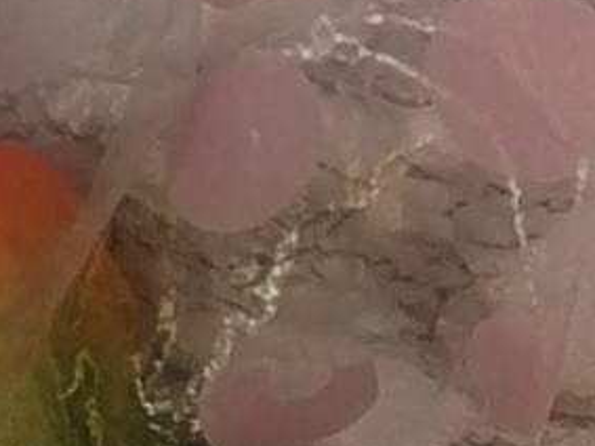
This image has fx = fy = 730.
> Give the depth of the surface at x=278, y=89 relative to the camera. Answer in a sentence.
The surface at x=278, y=89 has a depth from the camera of 16.8 cm.
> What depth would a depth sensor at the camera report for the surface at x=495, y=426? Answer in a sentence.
From the lens, the surface at x=495, y=426 is about 15.7 cm away.
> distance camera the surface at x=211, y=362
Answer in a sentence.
The distance from the camera to the surface at x=211, y=362 comes out to 16.5 cm.
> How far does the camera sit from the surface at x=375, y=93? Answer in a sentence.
By my estimate, the surface at x=375, y=93 is 16.5 cm from the camera.
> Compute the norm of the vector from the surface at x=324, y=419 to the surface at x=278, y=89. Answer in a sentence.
Between the surface at x=324, y=419 and the surface at x=278, y=89, the distance is 7.7 cm.
